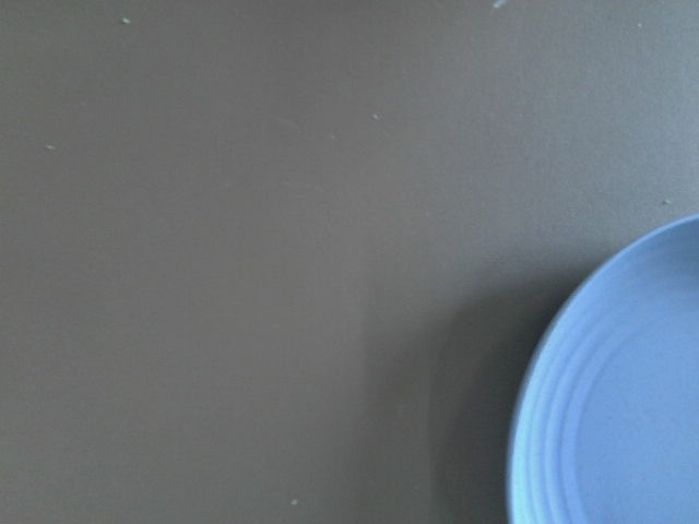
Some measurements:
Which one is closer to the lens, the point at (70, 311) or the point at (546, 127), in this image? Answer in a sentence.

The closer one is the point at (70, 311).

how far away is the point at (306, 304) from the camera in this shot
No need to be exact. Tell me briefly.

21 centimeters.

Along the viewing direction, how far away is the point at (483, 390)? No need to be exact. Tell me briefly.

Maybe 23 centimeters.

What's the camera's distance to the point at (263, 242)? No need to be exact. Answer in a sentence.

That's 21 centimeters.

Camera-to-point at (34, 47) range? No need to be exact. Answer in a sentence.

The point at (34, 47) sits about 20 centimeters away.

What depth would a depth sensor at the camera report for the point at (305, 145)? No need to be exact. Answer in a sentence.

That's 22 centimeters.

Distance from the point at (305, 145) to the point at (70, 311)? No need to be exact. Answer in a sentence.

I get 11 centimeters.

